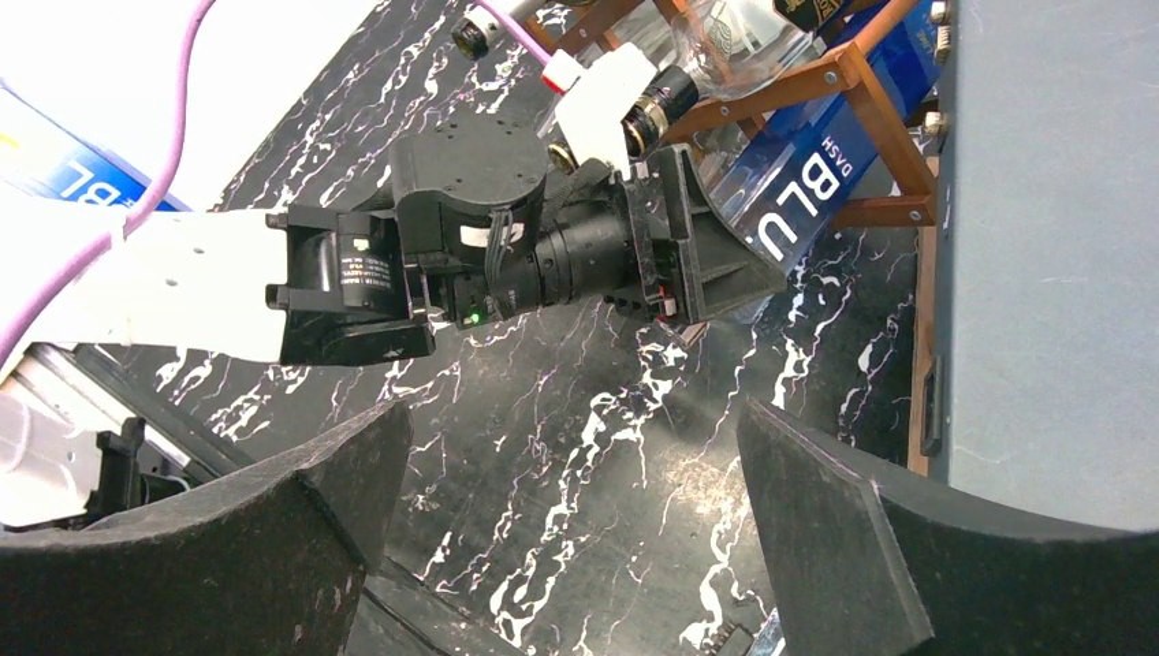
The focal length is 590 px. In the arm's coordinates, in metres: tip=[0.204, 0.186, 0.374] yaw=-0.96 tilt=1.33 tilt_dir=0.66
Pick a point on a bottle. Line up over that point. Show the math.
Bottle: pixel (476, 33)
Where the gripper would land: (675, 553)
Error right in the picture ≈ -0.094 m
Error up in the picture ≈ 0.322 m
Picture right, in the arm's axes = (cos(yaw), sin(yaw)) = (cos(-0.96), sin(-0.96)) = (0.574, -0.819)
Picture up, in the arm's axes = (-sin(yaw), cos(yaw)) = (0.819, 0.574)
Move = error right × picture right + error up × picture up = -0.094 × (0.574, -0.819) + 0.322 × (0.819, 0.574) = (0.210, 0.262) m
New position = tip + move = (0.204, 0.186) + (0.210, 0.262) = (0.414, 0.448) m
Distance to move = √(0.210² + 0.262²) = 0.336 m
Lined up to begin with (within 0.02 m)? 0.336 ≥ 0.02, so no
